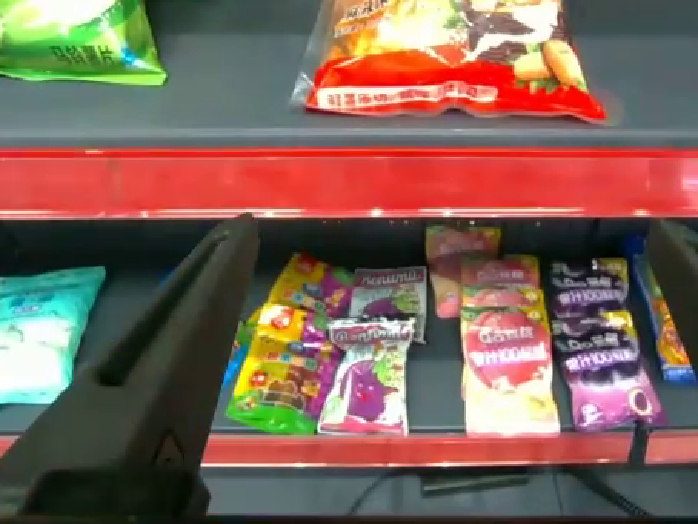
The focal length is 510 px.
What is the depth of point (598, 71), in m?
0.343
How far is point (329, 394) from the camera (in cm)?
62.2
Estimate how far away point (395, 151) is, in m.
0.282
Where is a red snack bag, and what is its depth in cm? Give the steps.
Location: (455, 40)
Edges: (313, 38), (572, 46)
Span in the image = √((572 - 313)² + (46 - 38)²) = 259 px
True span ≈ 15.5 cm
Distance = focal length · true span / span in the image = 510 · 15.5 / 259 = 30.5 cm
